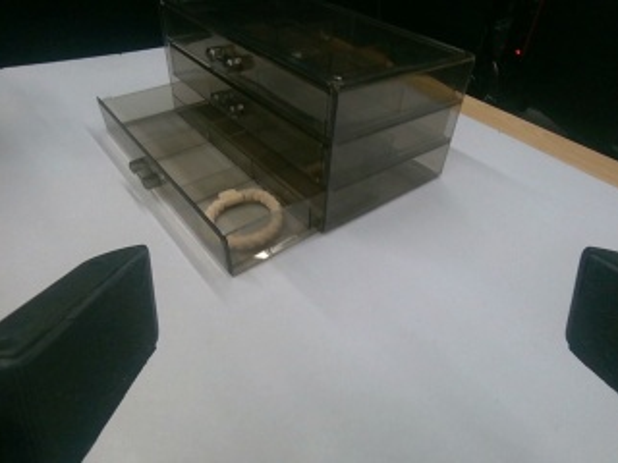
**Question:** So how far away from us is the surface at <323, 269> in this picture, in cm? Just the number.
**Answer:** 26.9

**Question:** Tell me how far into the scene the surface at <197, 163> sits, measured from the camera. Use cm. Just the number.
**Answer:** 35.2

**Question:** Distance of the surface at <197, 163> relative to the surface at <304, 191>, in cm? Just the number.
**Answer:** 11.4

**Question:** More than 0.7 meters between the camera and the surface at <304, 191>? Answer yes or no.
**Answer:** No.

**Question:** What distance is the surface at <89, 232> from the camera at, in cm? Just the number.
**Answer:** 28.2

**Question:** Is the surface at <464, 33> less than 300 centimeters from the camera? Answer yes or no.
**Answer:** Yes.

